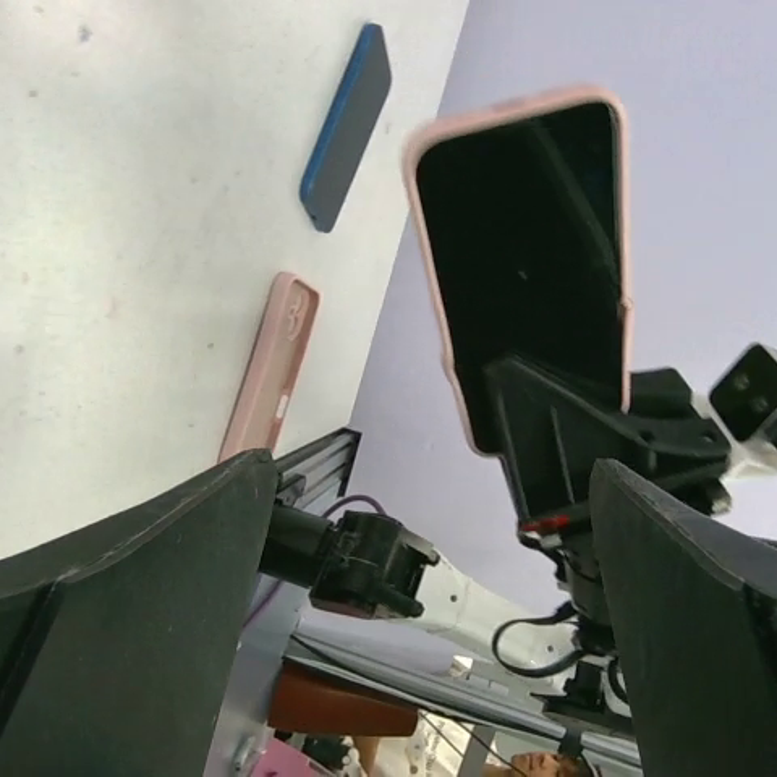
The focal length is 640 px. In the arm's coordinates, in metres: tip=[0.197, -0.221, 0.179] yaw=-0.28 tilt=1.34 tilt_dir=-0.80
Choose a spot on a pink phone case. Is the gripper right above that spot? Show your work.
Pink phone case: pixel (441, 130)
Where the gripper would land: left of the image
Gap right in the image ≈ 0.101 m
Gap up in the image ≈ -0.027 m
Image right, in the arm's axes = (cos(yaw), sin(yaw)) = (cos(-0.28), sin(-0.28)) = (0.961, -0.276)
Image up, in the arm's axes = (-sin(yaw), cos(yaw)) = (0.276, 0.961)
Move = gap right · image right + gap up · image up = 0.101 · (0.961, -0.276) + (-0.027) · (0.276, 0.961) = (0.090, -0.054) m
New position = tip + move = (0.197, -0.221) + (0.090, -0.054) = (0.287, -0.275) m
Length of the move = √(0.090² + (-0.054)²) = 0.105 m
Lined up (within 0.02 m)? 0.105 ≥ 0.02, so no
